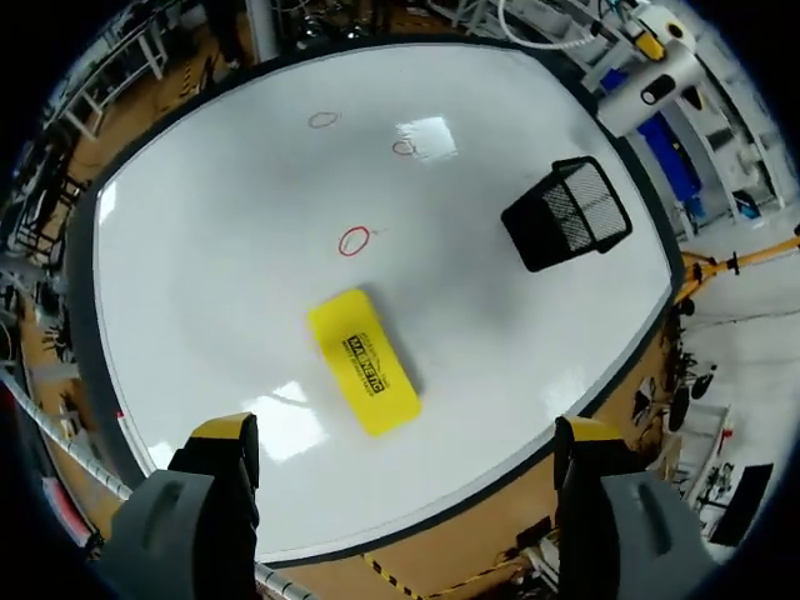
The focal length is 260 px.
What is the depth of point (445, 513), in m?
0.211
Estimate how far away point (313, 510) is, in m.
0.187
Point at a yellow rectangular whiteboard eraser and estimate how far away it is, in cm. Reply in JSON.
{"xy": [359, 355], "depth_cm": 18.8}
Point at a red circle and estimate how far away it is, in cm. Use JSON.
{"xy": [359, 228], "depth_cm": 22.5}
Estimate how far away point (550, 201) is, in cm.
18.1
